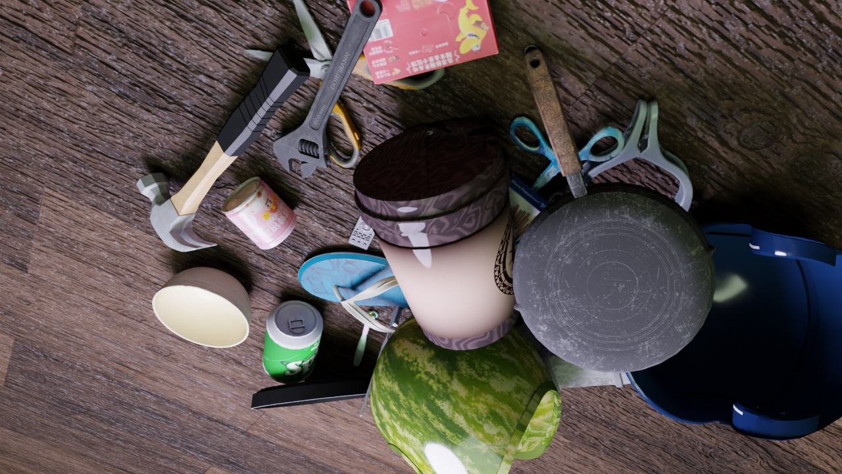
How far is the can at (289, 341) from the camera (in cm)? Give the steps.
Opposite edges: (292, 300), (292, 382)
Actual span ≈ 13.4 cm
Span in the image = 382 - 300 = 82 px
Focal length ≈ 600 px
Distance from the camera = focal length * actual span / span in the image = 600 * 13.4 / 82 = 98.0 cm
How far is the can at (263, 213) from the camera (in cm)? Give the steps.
Opposite edges: (234, 189), (285, 239)
Actual span ≈ 9.4 cm
Span in the image = sqrt((285 - 234)^2 + (239 - 189)^2) = 71 px
Distance from the camera = focal length * actual span / span in the image = 600 * 9.4 / 71 = 79.4 cm
